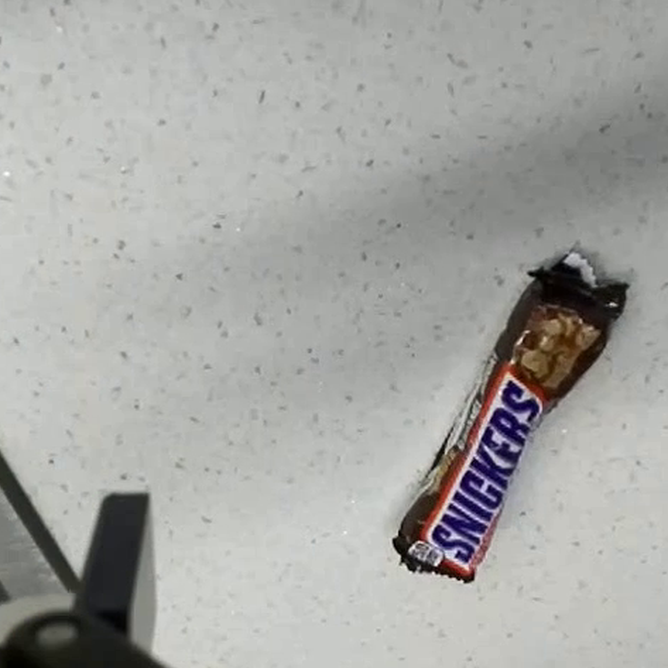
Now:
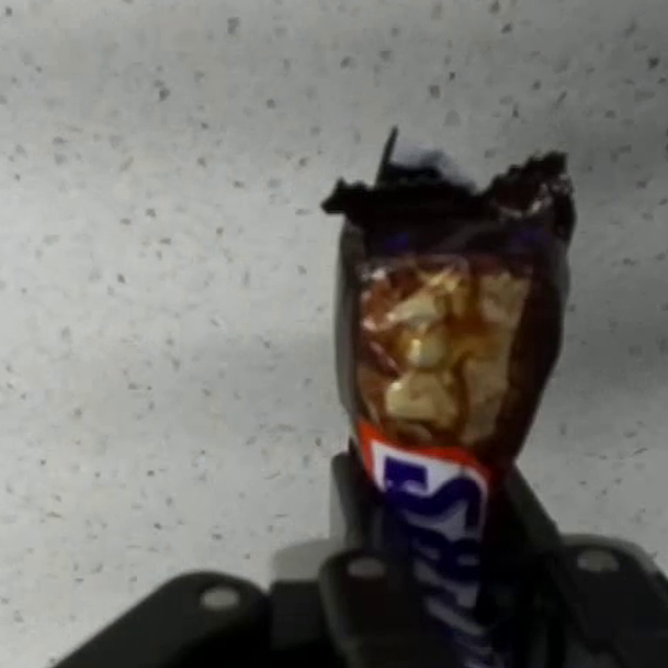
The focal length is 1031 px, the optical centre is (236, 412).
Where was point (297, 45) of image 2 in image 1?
[583, 230]
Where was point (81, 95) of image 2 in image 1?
[448, 297]
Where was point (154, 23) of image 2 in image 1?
[490, 244]
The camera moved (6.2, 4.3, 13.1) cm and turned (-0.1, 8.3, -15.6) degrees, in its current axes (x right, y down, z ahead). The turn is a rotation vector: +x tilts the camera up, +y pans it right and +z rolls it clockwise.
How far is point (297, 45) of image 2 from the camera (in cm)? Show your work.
In image 1: (583, 230)
Lens distortion: small
With the camera's turn undone = (583, 230) rotated by (0.1, -8.3, 15.6) degrees = (460, 312)
Shift in y = 312 - 45 = 267 px
Pixels from centre = 312 - 412 = -100 px
Depth = (focal length * move down - pixels from centre * move ahead) / shift = (1031 * 4.3 - (-100) * 13.1) / 267 = (4433.3 - (-1310)) / 267 = 5743.3 / 267 = 21.5 cm
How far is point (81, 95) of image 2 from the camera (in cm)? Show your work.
In image 1: (448, 297)
Lens distortion: small
With the camera's turn undone = (448, 297) rotated by (0.1, -8.3, 15.6) degrees = (320, 338)
Shift in y = 338 - 95 = 243 px
Pixels from centre = 338 - 412 = -74 px
Depth = (focal length * move down - pixels from centre * move ahead) / shift = (1031 * 4.3 - (-74) * 13.1) / 243 = (4433.3 - (-969.4)) / 243 = 5402.7 / 243 = 22.2 cm
